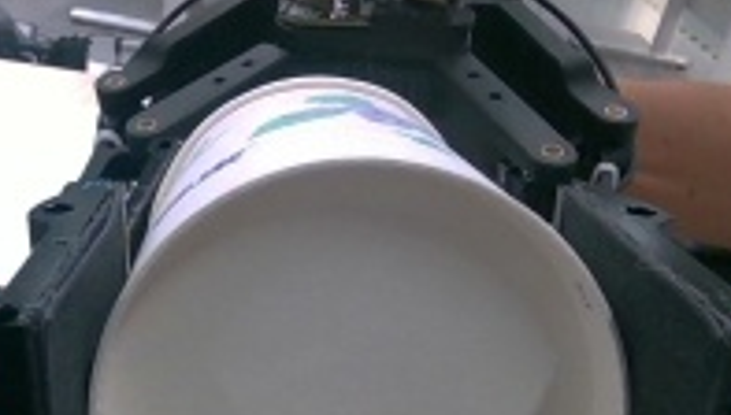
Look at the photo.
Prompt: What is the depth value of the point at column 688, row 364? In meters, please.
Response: 0.082 meters

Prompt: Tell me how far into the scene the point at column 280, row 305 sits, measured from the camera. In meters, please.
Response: 0.082 meters

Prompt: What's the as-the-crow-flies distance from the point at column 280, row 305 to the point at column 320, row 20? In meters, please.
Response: 0.131 meters

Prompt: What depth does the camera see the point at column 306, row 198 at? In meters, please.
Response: 0.080 meters

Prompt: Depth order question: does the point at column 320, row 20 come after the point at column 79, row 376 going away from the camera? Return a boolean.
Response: true

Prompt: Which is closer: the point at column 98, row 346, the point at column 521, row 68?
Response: the point at column 98, row 346

